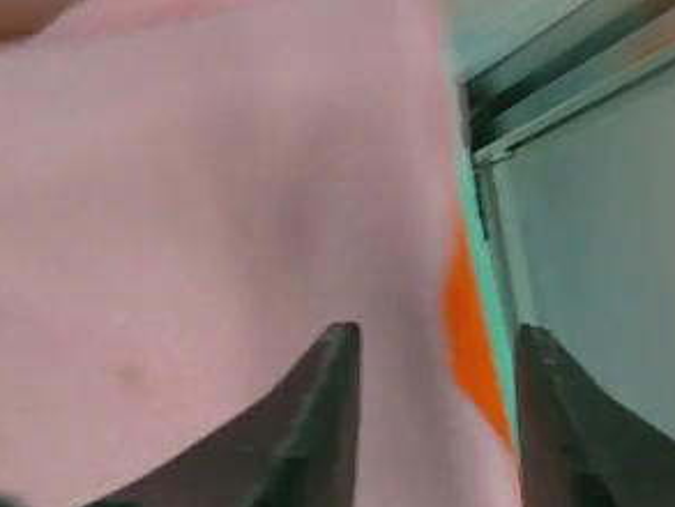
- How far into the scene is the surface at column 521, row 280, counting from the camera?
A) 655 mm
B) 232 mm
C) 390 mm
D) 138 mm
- C)
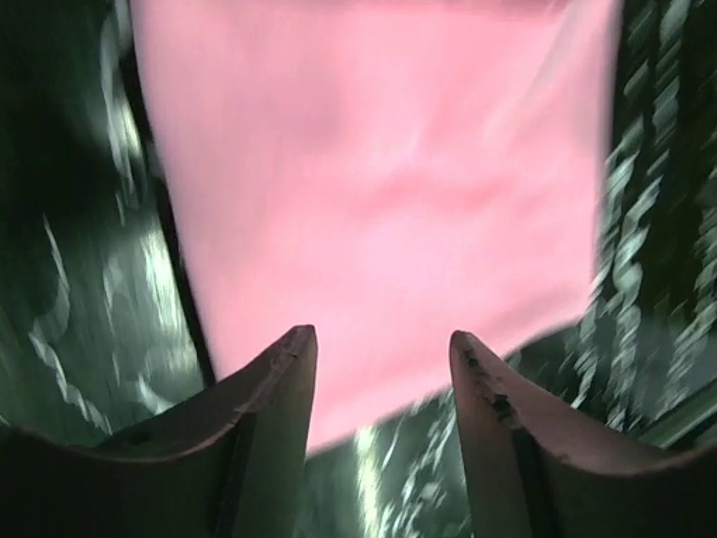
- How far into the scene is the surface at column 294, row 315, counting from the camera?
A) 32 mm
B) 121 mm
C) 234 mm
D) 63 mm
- C)
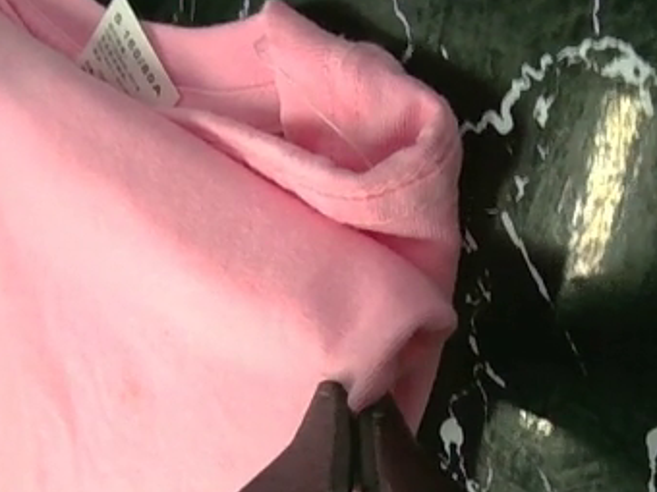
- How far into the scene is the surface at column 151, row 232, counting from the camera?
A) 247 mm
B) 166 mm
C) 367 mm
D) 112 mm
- B)
